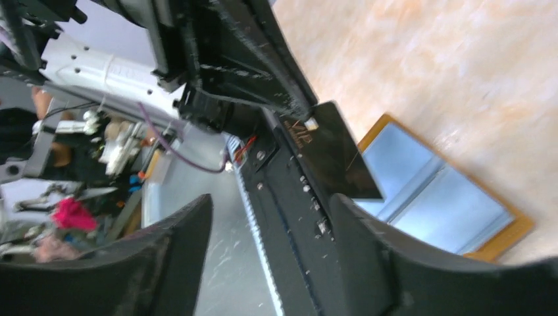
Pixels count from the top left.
- more remote of the point at (149, 275) and the point at (447, 211): point at (447, 211)
- the point at (58, 241) distance to camera (centimeters): 275.7
- greater camera distance (the point at (71, 204), the point at (443, 168)): point at (71, 204)
- the point at (14, 211) distance from lens (centimeters): 236.0
